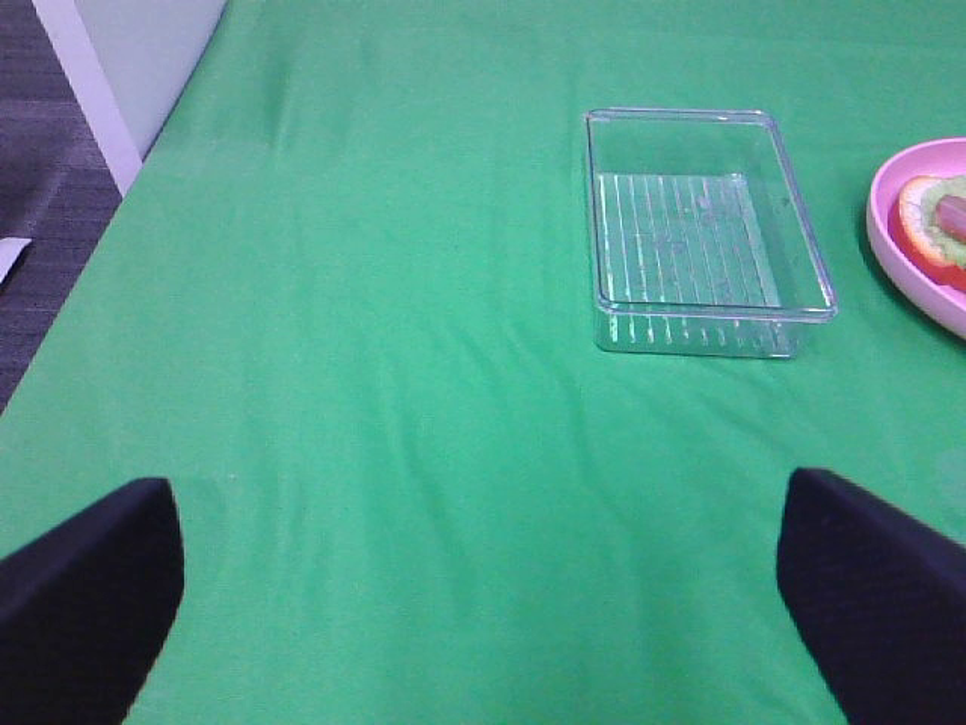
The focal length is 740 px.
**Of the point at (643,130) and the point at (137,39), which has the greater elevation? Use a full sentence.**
Of the point at (643,130) and the point at (137,39), the point at (137,39) is higher.

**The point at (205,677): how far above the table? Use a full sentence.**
The point at (205,677) is 0.0 centimetres above the table.

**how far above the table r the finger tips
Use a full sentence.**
To bring its tips level with the table, the hand must descend 24.7 centimetres.

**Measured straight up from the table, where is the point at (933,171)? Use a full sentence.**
The point at (933,171) is 1.8 centimetres above the table.

